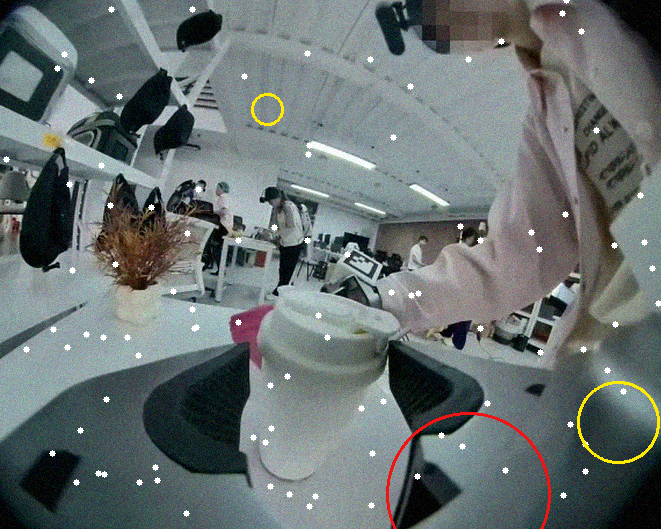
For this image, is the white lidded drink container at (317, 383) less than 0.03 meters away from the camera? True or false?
False.
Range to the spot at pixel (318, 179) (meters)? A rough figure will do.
5.0 meters.
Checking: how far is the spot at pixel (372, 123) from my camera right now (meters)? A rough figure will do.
2.2 meters.
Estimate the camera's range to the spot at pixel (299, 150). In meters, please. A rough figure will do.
3.4 meters.
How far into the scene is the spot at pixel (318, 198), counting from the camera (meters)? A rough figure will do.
5.3 meters.
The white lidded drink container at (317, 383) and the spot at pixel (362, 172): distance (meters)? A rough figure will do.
4.6 meters.
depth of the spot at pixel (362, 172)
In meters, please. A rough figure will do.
3.9 meters.
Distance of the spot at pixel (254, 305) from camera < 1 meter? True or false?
False.
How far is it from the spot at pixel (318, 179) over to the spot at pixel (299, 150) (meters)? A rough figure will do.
1.6 meters.
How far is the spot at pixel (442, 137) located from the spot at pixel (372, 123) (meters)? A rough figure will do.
1.0 meters.
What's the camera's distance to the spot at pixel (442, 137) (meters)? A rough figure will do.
1.8 meters.
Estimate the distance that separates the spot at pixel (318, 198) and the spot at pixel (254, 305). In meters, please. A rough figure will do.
4.2 meters.
